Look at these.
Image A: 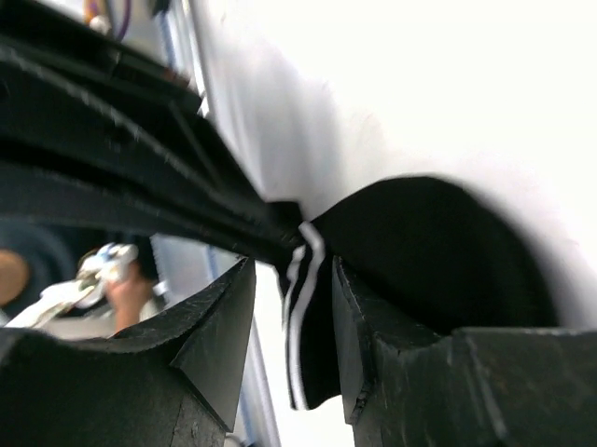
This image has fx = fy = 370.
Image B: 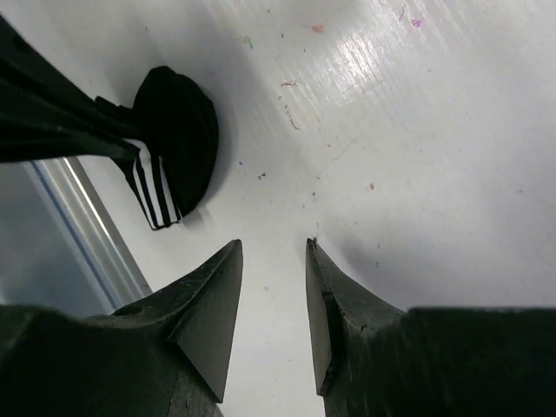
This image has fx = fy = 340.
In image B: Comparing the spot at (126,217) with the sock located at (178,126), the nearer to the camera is the sock located at (178,126).
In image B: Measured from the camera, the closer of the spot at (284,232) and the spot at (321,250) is the spot at (321,250).
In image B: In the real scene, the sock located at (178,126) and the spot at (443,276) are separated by 165 millimeters, point to point.
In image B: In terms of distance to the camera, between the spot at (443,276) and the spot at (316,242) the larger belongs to the spot at (316,242).
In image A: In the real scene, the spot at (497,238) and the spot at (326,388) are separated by 99 millimeters, point to point.
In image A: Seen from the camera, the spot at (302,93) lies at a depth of 155 millimeters.
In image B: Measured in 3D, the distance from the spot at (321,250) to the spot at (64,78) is 159 millimeters.
